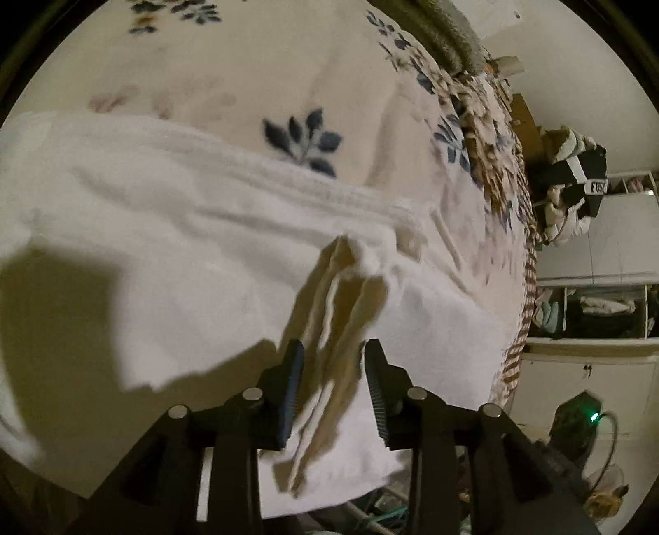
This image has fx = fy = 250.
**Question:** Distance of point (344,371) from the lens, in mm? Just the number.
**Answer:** 128

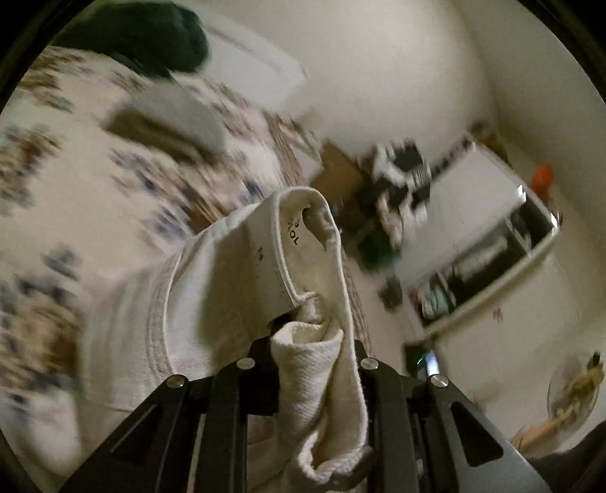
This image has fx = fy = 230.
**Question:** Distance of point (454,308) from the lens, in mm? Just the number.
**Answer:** 2091

